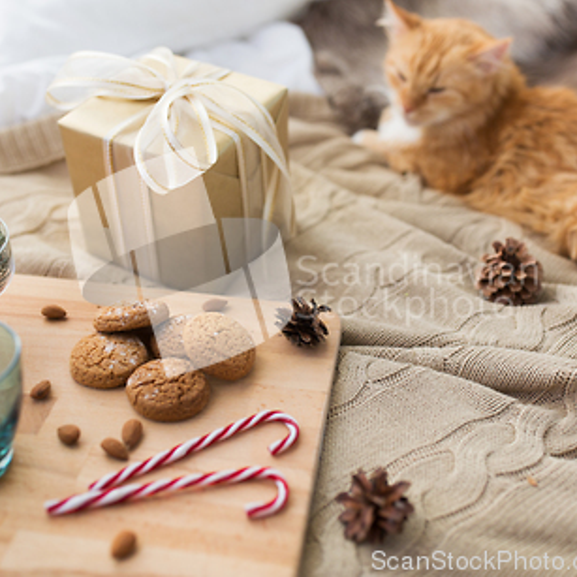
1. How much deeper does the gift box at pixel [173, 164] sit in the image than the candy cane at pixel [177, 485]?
approx. 11.6 cm
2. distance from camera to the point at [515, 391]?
approx. 59.2 cm
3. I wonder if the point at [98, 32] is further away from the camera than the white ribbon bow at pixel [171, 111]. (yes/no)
yes
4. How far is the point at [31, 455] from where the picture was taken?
approx. 50.5 cm
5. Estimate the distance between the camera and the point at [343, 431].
approx. 55.5 cm
